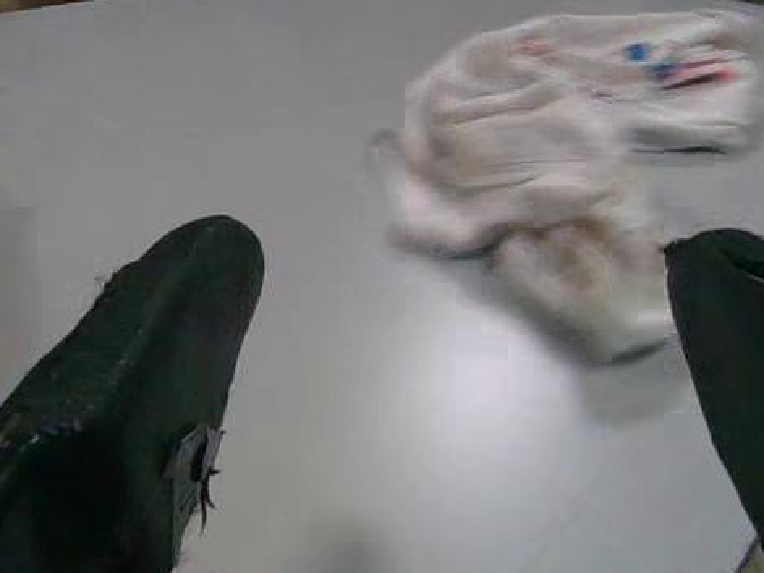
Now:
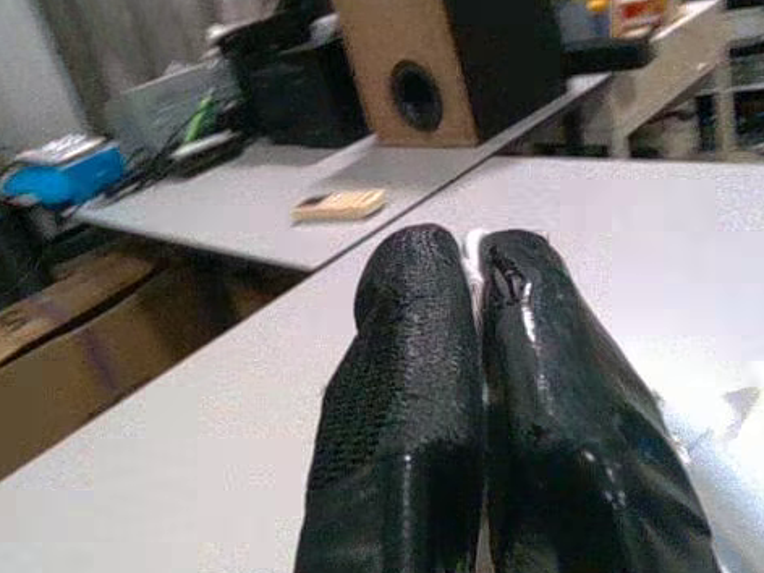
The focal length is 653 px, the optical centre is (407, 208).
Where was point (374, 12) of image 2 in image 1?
out of view
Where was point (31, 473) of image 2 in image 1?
[45, 16]
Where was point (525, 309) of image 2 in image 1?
on the gripper
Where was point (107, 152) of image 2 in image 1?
out of view
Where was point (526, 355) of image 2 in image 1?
on the gripper
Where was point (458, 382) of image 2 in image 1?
on the gripper
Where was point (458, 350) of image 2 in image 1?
on the gripper
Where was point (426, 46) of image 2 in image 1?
out of view
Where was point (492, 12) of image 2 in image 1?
out of view
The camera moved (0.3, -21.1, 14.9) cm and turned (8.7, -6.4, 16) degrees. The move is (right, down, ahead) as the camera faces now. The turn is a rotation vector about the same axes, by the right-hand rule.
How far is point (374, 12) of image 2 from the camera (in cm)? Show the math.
Same point in image 1: out of view, so can't triangulate
Depth by eye ≈ 91.4 cm
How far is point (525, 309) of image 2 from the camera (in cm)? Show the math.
Same point in image 1: it moves with the camera, so can't triangulate
Depth by eye ≈ 7.1 cm
